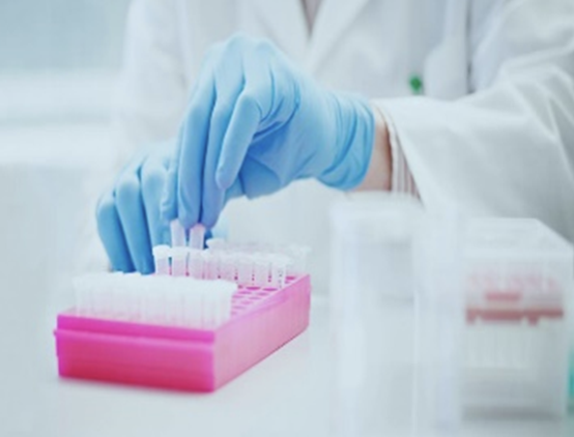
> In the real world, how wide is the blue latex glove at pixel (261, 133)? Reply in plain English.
roughly 11.7 centimeters
